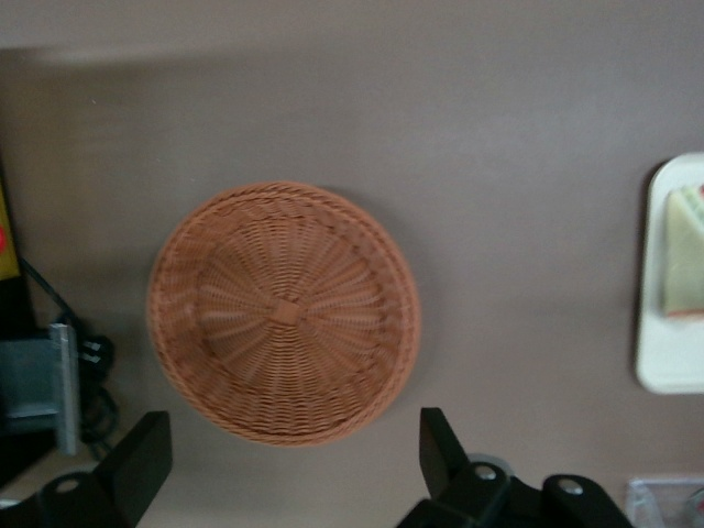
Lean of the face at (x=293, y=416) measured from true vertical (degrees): 33
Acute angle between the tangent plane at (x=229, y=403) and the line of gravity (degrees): 33
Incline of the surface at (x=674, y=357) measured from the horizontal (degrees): 1
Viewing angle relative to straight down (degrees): 11
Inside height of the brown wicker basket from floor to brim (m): 0.045
